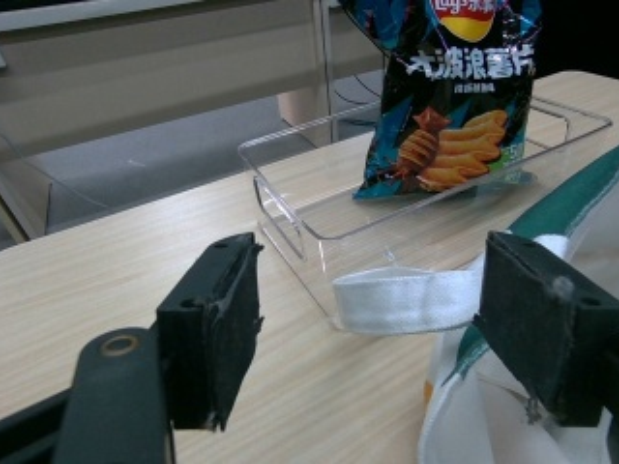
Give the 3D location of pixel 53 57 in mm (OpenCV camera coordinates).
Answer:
(-737, -506, 1250)

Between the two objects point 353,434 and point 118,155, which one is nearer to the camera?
point 353,434

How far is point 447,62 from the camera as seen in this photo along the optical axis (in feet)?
0.955

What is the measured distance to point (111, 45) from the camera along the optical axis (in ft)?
4.245

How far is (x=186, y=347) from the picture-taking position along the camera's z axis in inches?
2.76

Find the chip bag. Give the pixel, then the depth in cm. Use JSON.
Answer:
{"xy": [451, 87], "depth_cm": 29.8}

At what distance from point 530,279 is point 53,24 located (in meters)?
1.487

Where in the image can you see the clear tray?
[316, 205]

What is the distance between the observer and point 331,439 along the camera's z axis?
0.220m

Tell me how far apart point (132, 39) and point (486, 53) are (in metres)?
1.295

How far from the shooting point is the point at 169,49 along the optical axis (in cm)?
136.5

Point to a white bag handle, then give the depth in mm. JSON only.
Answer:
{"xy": [403, 298], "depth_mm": 168}

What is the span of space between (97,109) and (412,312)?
57.56 inches

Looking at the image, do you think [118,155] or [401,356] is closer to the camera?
[401,356]

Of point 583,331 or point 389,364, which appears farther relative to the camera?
point 389,364

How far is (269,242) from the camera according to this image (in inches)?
14.17

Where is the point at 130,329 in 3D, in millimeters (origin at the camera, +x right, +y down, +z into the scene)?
(-30, 16, 71)

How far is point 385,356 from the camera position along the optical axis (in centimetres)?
25.6

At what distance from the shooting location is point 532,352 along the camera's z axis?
0.251 ft

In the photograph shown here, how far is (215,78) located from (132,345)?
5.049ft
